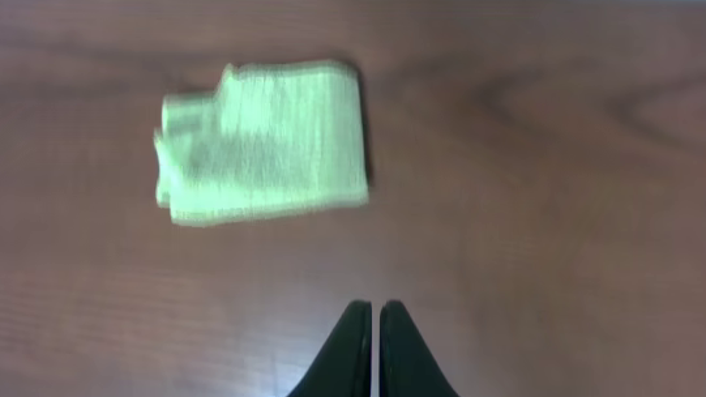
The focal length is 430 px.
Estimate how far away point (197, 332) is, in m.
0.34
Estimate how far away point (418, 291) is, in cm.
33.9
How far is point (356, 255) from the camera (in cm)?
34.5
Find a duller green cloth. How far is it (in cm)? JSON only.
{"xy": [260, 142], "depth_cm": 32.4}
